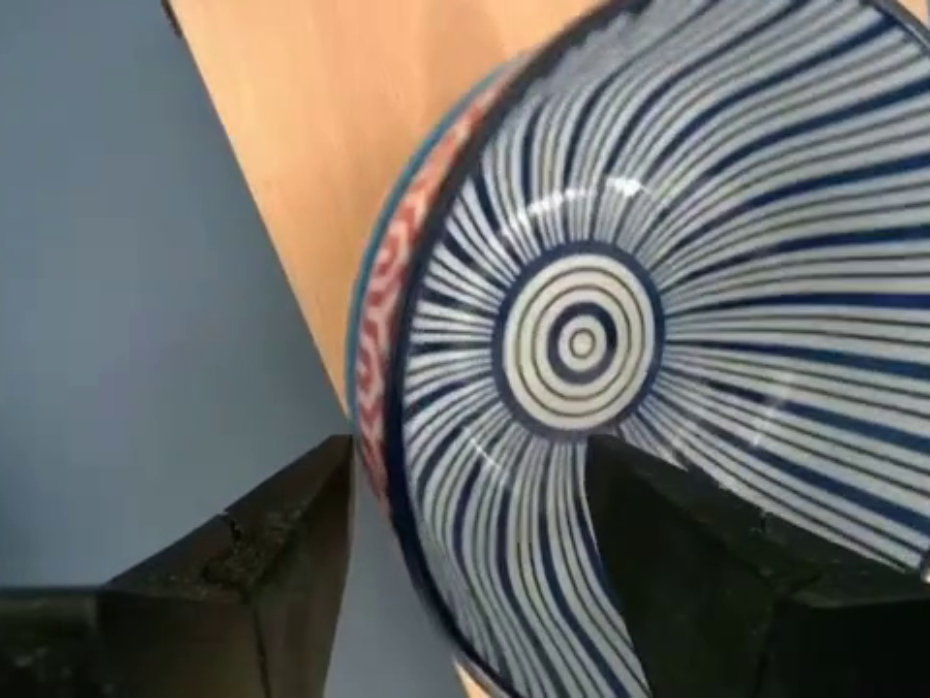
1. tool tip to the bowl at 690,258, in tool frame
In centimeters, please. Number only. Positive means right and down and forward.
(+5.0, -2.9, +3.9)
